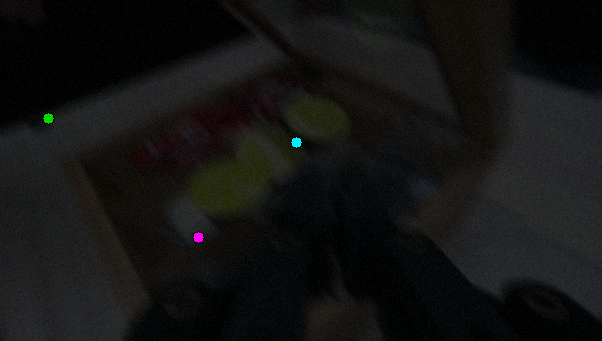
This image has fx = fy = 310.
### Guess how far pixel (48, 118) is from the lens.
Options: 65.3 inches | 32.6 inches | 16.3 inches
16.3 inches

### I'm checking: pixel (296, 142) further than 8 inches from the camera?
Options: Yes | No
Yes

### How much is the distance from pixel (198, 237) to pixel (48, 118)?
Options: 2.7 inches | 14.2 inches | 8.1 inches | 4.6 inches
14.2 inches

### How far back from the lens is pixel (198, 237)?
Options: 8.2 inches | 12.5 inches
8.2 inches

